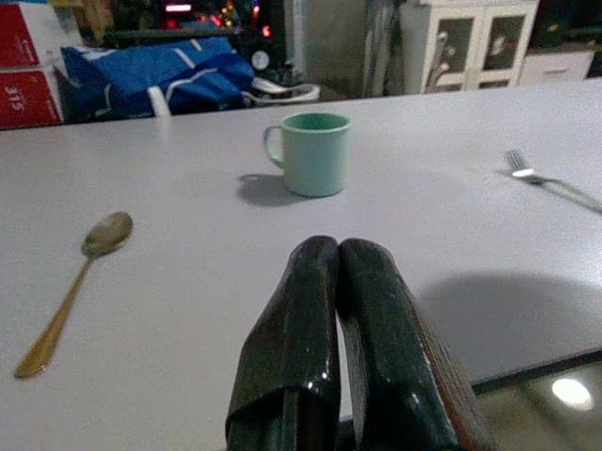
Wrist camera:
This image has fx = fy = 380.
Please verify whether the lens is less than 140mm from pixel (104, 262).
No.
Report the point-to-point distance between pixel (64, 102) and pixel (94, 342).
Roughly 701mm.
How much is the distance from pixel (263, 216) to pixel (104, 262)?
Roughly 157mm.
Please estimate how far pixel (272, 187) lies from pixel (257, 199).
Roughly 34mm.
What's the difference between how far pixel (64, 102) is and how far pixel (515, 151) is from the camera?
Roughly 218mm.
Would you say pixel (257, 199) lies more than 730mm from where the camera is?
No.
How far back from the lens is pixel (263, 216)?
Roughly 406mm.
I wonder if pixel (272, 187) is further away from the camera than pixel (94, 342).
Yes.
